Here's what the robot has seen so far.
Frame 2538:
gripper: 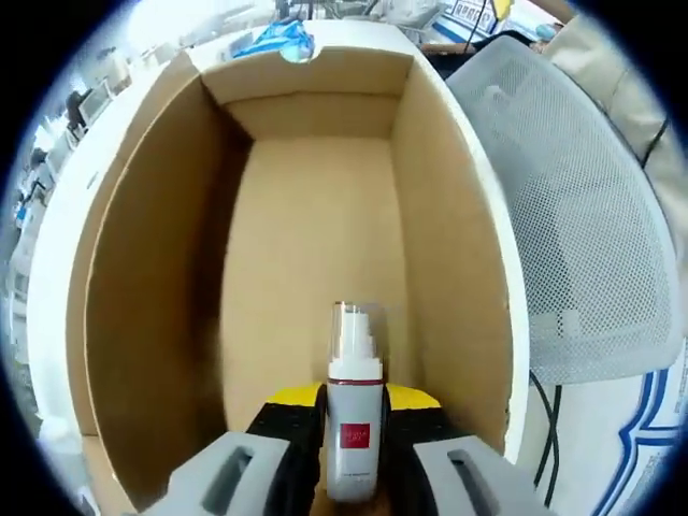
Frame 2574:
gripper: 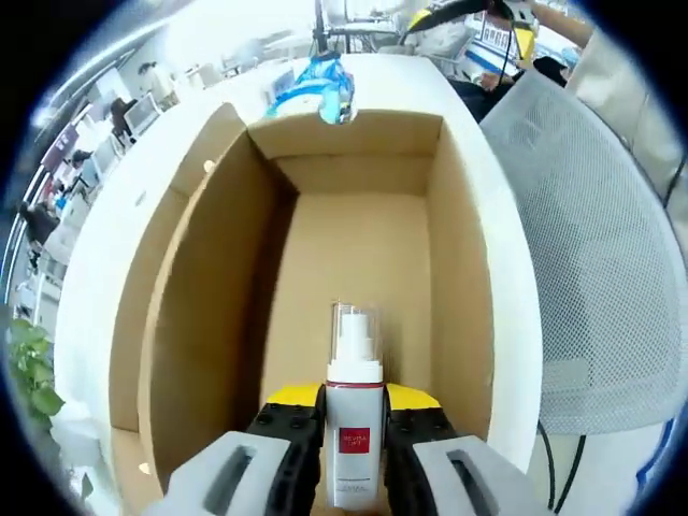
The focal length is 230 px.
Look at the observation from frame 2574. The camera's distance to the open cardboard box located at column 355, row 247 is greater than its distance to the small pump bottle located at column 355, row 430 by 0.10 meters.
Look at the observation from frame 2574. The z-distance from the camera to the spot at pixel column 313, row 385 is 0.10 meters.
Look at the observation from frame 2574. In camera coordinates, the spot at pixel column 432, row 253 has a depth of 0.17 meters.
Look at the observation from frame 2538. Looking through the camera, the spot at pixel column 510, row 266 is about 0.16 meters away.
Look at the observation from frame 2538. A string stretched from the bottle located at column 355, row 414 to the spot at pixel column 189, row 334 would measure 0.11 meters.
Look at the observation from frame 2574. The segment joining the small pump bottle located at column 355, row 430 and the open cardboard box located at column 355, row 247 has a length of 0.14 meters.
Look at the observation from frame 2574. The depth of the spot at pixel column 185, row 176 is 0.19 meters.
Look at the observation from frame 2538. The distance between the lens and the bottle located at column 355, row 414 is 0.09 meters.
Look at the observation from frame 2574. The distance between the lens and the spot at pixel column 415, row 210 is 0.20 meters.
